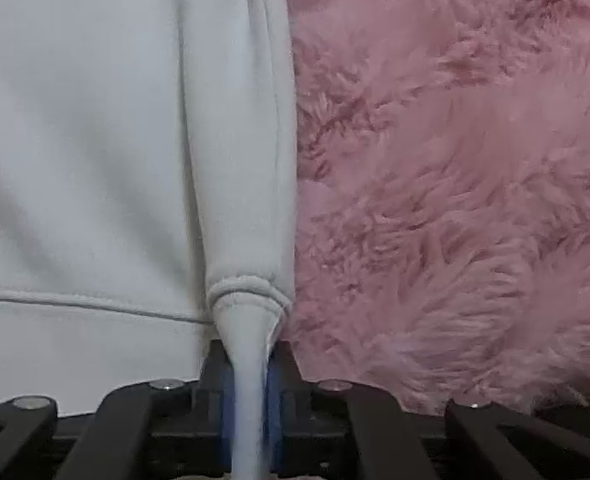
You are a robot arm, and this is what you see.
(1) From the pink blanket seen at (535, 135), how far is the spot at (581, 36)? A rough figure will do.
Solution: 8 cm.
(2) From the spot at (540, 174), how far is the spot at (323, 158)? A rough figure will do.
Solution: 7 cm.
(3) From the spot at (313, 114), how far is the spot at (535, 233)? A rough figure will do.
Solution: 9 cm.
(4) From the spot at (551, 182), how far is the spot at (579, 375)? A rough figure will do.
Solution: 6 cm.
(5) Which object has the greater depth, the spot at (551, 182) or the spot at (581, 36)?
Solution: The spot at (581, 36).
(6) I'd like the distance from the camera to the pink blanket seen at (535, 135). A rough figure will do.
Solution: 20 cm.
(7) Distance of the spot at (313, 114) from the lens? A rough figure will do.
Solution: 22 cm.
